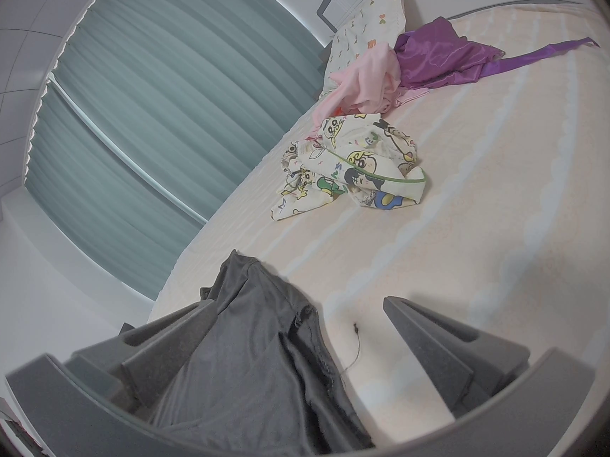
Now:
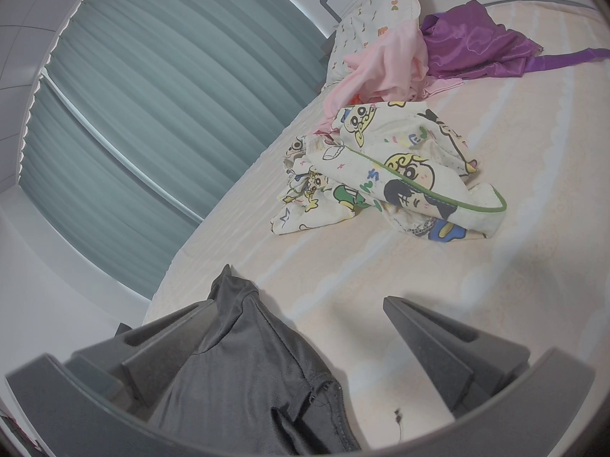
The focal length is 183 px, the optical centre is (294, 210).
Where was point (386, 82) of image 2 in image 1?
[361, 97]
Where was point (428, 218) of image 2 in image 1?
[371, 191]
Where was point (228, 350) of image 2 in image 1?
[235, 310]
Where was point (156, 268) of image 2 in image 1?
[160, 269]
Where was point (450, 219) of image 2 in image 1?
[382, 189]
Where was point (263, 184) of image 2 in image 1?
[265, 184]
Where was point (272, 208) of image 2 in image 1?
[273, 202]
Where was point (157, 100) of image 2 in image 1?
[163, 107]
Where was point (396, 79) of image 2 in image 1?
[368, 94]
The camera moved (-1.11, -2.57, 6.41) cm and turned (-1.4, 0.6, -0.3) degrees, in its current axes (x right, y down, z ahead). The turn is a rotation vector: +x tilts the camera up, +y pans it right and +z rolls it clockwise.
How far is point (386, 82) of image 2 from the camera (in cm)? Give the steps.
Same point in image 1: (361, 97)
Lens distortion: too large to triangulate
Depth ≈ 18.8 cm
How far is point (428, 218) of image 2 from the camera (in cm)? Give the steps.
Same point in image 1: (371, 191)
Lens distortion: too large to triangulate
Depth ≈ 9.5 cm
